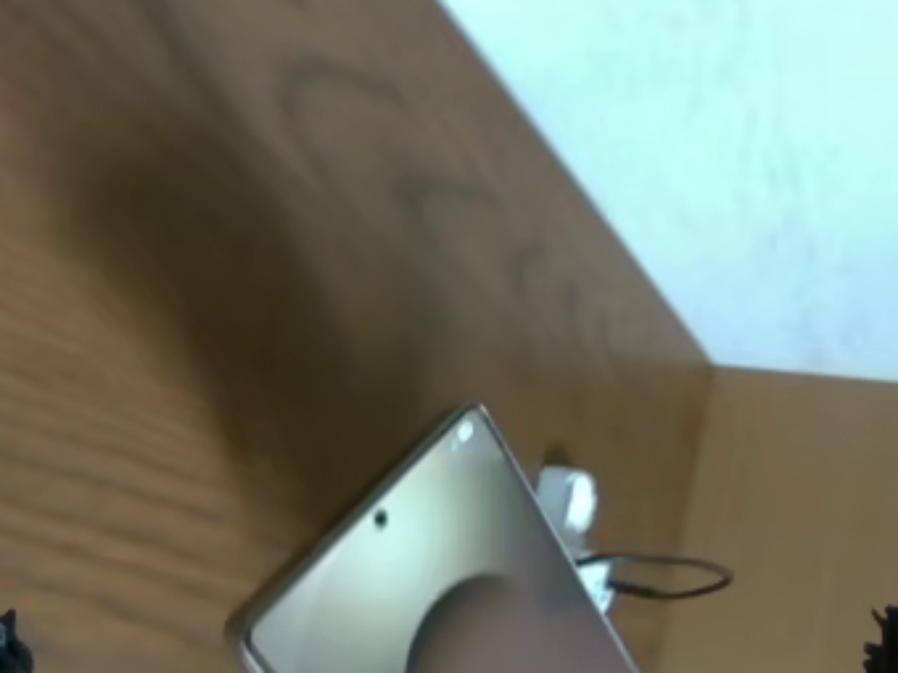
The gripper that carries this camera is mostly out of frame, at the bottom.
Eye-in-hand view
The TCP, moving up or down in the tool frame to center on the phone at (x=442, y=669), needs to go 0.064 meters down.
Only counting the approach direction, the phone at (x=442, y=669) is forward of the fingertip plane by 0.061 meters.
